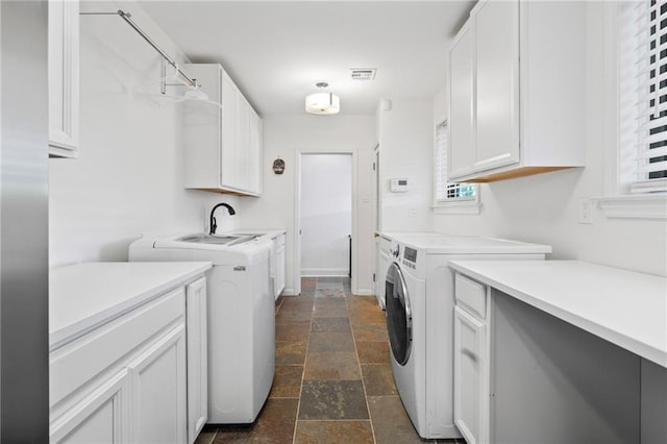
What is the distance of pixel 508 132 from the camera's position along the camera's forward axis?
5.08 feet

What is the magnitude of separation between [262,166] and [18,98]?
410cm

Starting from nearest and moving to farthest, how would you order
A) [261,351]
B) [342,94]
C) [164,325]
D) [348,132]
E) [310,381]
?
1. [164,325]
2. [261,351]
3. [310,381]
4. [342,94]
5. [348,132]

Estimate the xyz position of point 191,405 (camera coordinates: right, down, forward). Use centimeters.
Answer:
(-63, 82, 141)

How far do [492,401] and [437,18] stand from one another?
2257mm

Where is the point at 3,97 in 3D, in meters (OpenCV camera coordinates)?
(-0.35, -0.13, 0.33)

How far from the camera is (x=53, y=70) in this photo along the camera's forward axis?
3.00 ft

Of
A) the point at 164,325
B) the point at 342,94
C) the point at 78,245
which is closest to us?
the point at 164,325

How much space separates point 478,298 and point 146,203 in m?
1.99

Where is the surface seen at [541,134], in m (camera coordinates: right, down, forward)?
(0.94, -0.39, 1.44)

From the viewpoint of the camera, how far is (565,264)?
1.41 m

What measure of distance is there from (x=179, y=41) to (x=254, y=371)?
241 centimetres

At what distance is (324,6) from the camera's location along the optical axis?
202 cm

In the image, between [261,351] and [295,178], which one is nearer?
[261,351]

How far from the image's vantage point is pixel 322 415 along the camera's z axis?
1.79m

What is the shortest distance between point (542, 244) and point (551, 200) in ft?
0.82

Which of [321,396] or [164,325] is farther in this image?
[321,396]

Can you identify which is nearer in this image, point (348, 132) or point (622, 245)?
point (622, 245)

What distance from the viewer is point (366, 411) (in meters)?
1.83

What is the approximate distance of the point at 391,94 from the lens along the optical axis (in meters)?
3.54

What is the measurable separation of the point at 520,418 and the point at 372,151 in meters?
3.58

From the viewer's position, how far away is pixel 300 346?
8.80 ft

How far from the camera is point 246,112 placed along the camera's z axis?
342 cm
